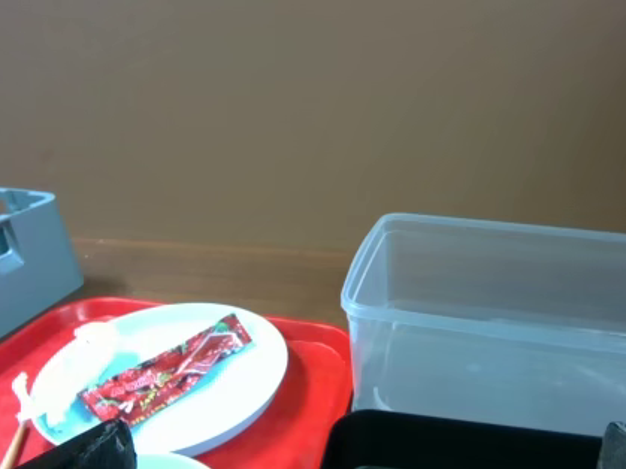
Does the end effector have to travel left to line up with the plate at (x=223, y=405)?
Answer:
yes
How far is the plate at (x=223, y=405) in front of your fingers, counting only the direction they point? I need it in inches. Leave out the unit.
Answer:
8.4
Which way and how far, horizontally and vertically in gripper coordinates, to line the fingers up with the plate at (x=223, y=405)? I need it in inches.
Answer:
left: 4.2; down: 6.8
